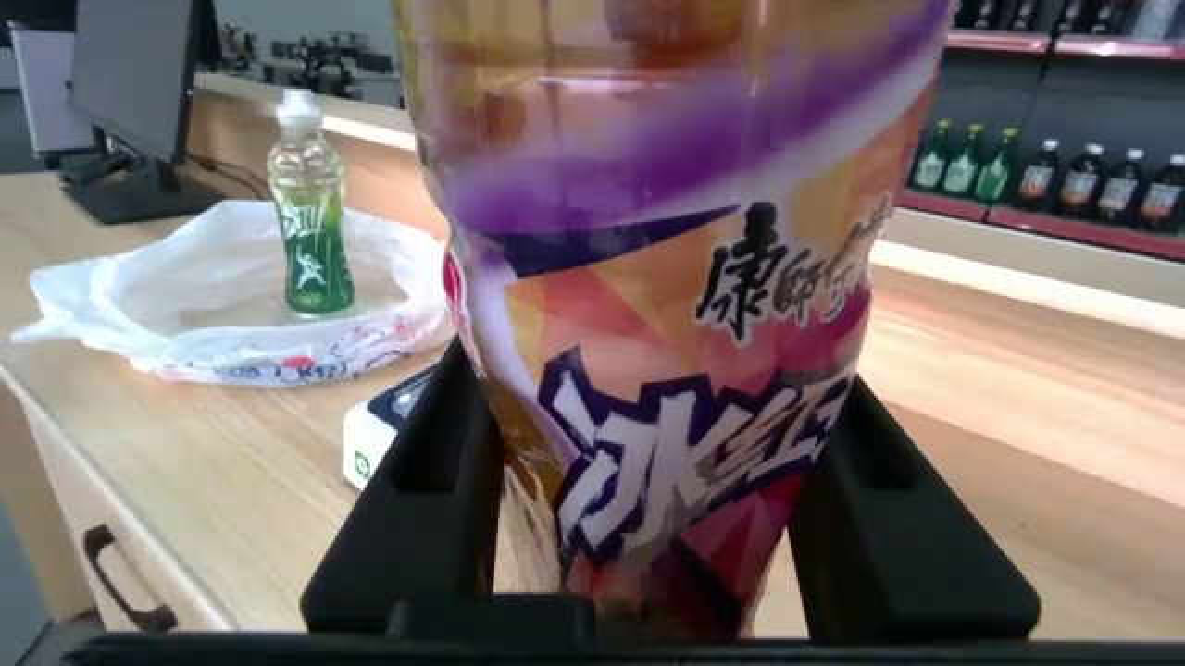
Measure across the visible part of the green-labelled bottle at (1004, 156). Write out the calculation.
True size ≈ 20.7 cm
Endpoints: (982, 202), (1017, 131)
Size in the image = sqrt((1017 - 982)^2 + (202 - 131)^2) = 79 px
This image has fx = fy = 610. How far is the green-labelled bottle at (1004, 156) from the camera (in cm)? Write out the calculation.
Depth = focal length * true size / size in the image = 610 * 20.7 / 79 = 159.8 cm
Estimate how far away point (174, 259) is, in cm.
56.2
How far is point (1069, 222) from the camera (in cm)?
153.1
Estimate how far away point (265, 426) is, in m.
0.427
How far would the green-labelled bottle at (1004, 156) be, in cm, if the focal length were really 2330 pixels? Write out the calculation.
Depth = focal length * true size / size in the image = 2330 * 20.7 / 79 = 610.5 cm
